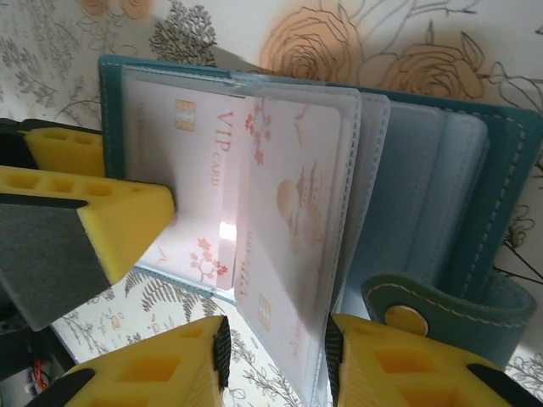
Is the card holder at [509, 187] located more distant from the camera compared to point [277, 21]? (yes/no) No.
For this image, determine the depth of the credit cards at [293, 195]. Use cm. 9.6 centimeters.
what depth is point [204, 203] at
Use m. 0.139 meters.
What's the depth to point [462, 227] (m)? 0.087 meters.
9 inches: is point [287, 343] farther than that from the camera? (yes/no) No.
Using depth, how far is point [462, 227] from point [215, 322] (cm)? 6.9 centimeters.
